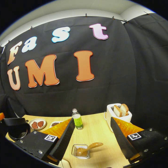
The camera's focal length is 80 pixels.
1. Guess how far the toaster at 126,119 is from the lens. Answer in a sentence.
It's 0.312 m away.
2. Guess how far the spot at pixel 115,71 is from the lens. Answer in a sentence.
It's 0.644 m away.
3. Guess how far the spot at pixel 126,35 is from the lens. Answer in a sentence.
It's 0.574 m away.
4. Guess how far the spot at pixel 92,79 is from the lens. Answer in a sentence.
It's 0.654 m away.
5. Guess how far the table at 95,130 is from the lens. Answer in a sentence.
It's 0.428 m away.
